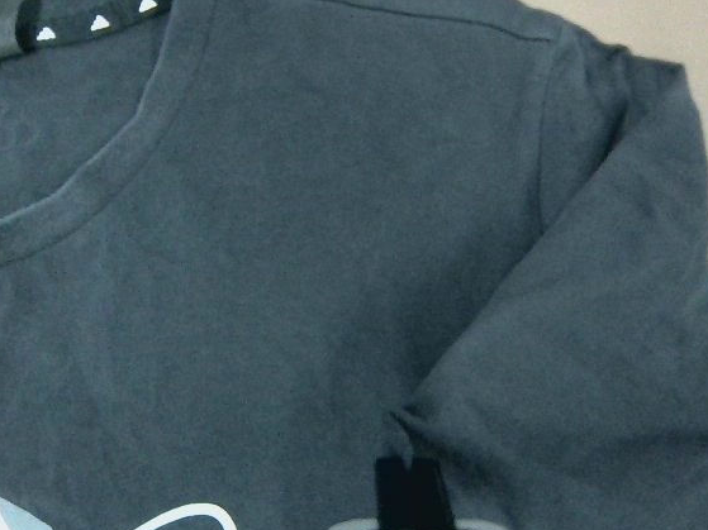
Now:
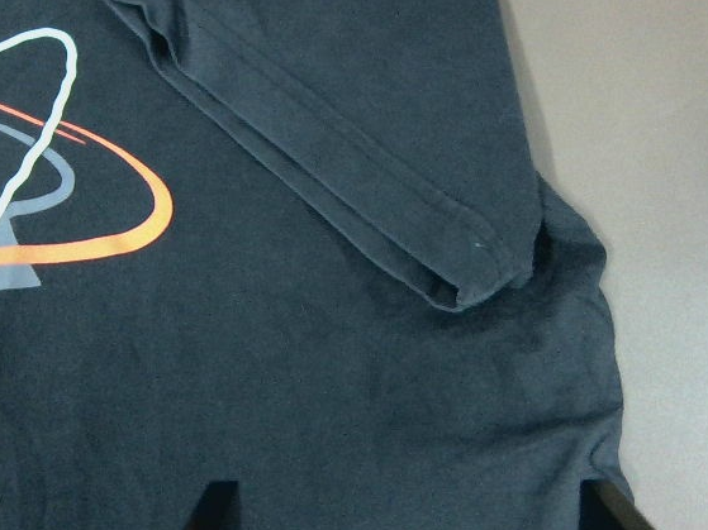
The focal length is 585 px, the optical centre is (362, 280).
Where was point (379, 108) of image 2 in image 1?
out of view
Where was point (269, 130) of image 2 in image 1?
out of view
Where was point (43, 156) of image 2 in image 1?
out of view
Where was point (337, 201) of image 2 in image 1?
out of view
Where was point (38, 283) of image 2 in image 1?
out of view
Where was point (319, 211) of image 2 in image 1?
out of view
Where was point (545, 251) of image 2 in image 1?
out of view
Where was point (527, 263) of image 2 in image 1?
out of view
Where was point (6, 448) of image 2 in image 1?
out of view
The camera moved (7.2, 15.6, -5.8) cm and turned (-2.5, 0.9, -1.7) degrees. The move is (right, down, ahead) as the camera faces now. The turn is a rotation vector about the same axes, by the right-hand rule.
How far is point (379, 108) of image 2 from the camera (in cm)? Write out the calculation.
Same point in image 1: out of view, so can't triangulate
Depth by eye: about 22.6 cm
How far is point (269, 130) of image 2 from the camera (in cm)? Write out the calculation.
Same point in image 1: out of view, so can't triangulate
Depth by eye: about 22.7 cm
